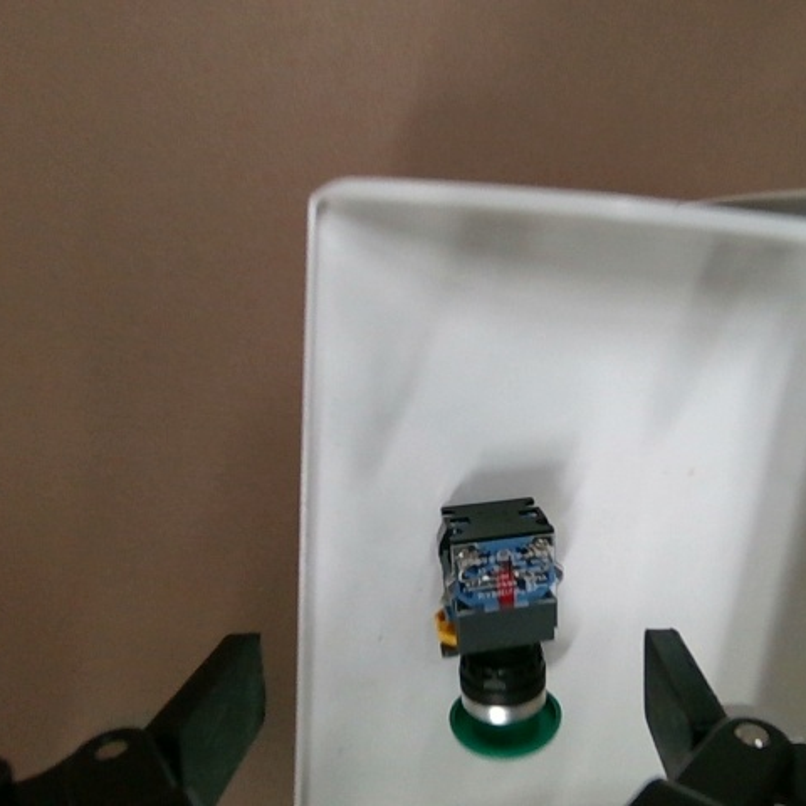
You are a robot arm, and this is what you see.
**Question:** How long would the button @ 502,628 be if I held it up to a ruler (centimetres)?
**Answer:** 7.9 cm

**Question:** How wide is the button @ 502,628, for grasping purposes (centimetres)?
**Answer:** 3.6 cm

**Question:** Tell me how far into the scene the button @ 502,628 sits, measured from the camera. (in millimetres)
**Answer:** 190 mm

